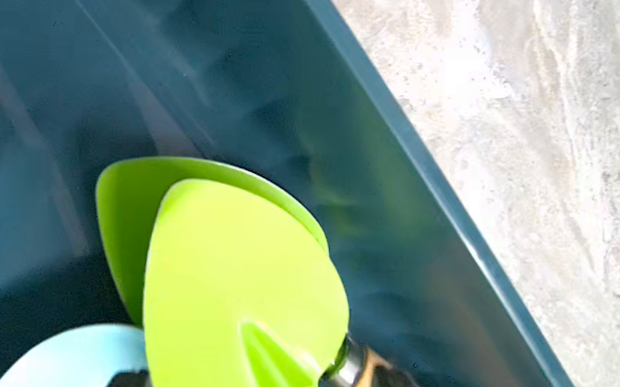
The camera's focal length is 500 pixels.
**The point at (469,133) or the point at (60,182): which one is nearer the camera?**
The point at (60,182)

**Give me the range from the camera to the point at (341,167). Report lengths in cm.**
About 16.5 centimeters

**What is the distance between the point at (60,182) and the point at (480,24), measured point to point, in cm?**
About 20.4 centimeters

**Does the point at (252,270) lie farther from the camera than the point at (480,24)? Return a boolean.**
False

